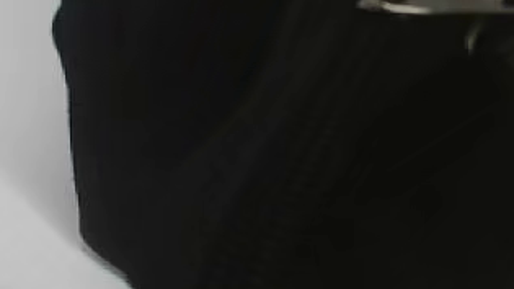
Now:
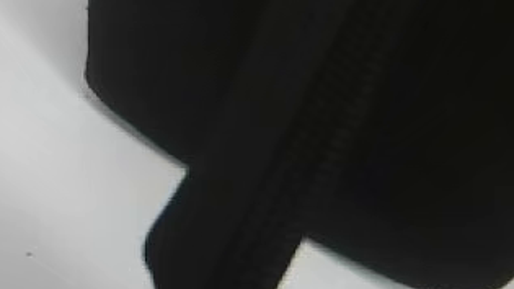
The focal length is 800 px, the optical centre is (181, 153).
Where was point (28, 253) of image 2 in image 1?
out of view
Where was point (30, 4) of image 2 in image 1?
[31, 172]
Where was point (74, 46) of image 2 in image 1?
[71, 207]
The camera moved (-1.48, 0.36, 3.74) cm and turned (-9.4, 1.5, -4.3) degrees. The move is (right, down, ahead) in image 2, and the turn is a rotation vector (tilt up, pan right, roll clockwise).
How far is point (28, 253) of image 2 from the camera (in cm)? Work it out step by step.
Same point in image 1: out of view, so can't triangulate
Depth by eye ≈ 28.0 cm
